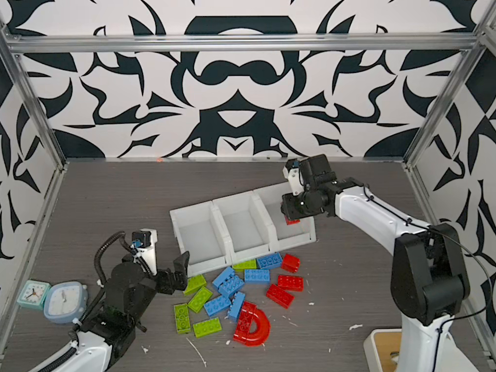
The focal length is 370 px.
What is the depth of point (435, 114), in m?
1.125
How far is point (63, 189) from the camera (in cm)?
120.9
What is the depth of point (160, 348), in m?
0.856
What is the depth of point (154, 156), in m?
1.271
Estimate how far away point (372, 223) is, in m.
0.633
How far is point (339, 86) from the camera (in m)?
1.074
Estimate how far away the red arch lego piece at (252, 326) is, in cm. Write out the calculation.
Opposite edges: (247, 345), (258, 308)
Real size ≈ 9.0 cm
Apparent size = √((258 - 247)² + (345 - 308)²) = 39 px
Distance from the camera = focal length · real size / apparent size = 370 · 9.0 / 39 = 85.4 cm
